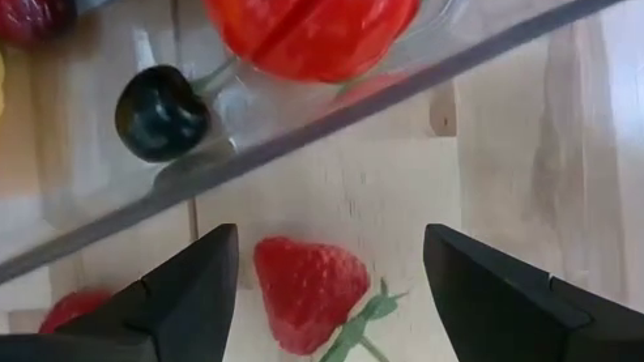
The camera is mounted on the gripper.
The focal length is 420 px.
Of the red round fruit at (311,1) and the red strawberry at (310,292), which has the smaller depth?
The red round fruit.
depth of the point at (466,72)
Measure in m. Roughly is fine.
0.14 meters.
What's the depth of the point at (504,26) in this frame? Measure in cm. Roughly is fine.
14 centimeters.
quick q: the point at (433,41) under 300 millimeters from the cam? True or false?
True.
